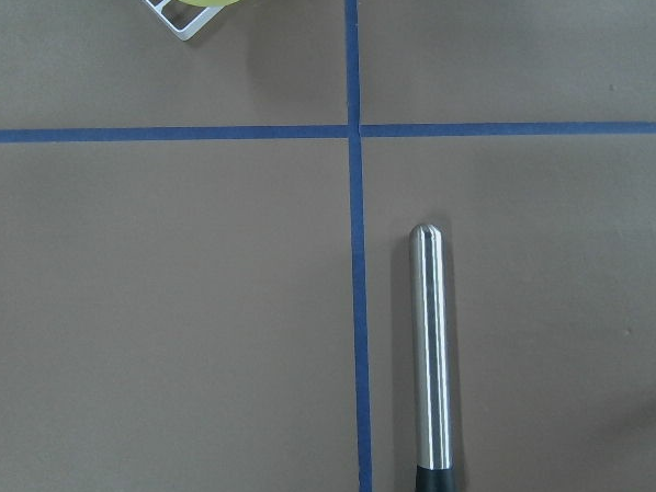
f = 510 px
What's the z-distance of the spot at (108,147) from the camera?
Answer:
About 38.2 centimeters.
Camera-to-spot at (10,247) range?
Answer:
About 37.4 centimeters.
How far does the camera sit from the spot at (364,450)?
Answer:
About 37.7 centimeters.
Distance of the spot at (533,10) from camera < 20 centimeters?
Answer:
No.
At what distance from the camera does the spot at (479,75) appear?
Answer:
About 40.0 centimeters.
